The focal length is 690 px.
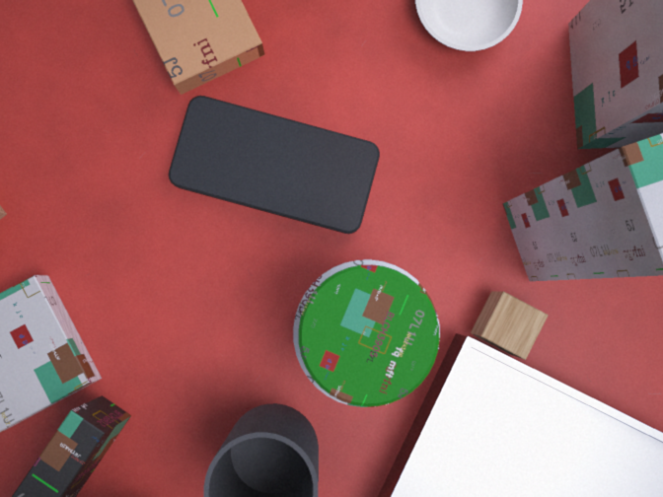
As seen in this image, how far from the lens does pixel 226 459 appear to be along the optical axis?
0.484 metres

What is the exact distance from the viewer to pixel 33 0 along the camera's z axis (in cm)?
53.0

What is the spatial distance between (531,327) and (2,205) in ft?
1.312

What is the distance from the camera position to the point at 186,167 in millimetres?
516

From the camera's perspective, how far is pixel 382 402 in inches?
14.79

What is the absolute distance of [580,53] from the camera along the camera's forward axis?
0.514 metres

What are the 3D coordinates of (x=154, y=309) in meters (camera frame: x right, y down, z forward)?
(-0.133, 0.045, 0.517)

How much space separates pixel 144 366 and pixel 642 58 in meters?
0.399

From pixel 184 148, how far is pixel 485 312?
0.838 ft

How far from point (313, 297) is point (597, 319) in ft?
0.847

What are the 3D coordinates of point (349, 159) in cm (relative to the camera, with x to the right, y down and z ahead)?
(1.4, -6.7, 51.8)

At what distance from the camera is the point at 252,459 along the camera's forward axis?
50.8 cm

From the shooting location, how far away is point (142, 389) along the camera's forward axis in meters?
0.513

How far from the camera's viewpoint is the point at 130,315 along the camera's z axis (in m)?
0.517

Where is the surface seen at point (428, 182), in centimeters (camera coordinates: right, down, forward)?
(7.4, -5.0, 52.7)

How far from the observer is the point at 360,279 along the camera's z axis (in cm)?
37.9

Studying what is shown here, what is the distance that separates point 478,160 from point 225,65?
0.204m
